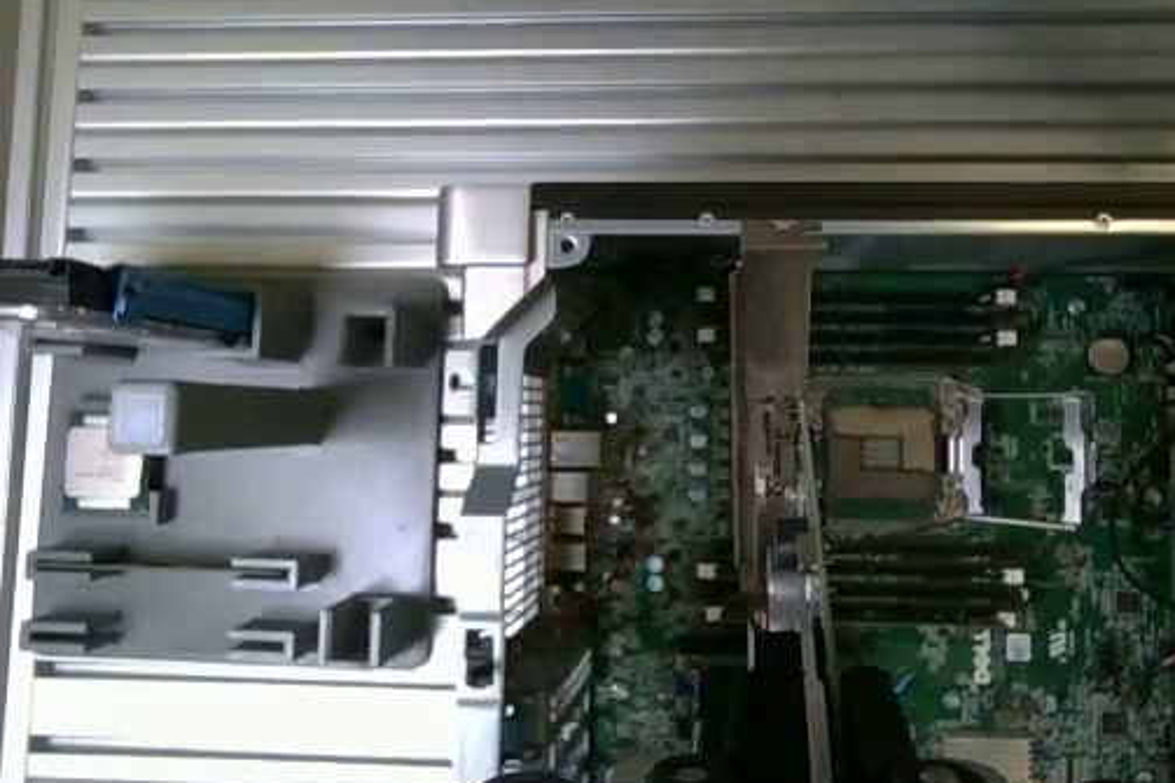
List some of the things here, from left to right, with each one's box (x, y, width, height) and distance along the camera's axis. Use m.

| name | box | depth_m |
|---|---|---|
| gray plastic tray | [21, 276, 423, 390] | 0.483 |
| CPU processor chip | [63, 411, 101, 110] | 0.483 |

